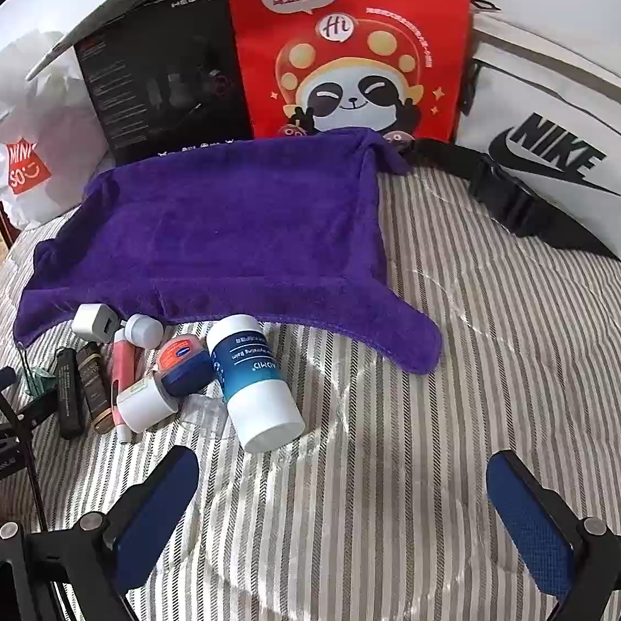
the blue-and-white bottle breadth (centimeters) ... 3.4
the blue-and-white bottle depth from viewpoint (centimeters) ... 17.1
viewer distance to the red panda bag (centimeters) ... 24.1
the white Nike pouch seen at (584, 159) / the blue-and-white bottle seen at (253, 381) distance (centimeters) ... 33.1
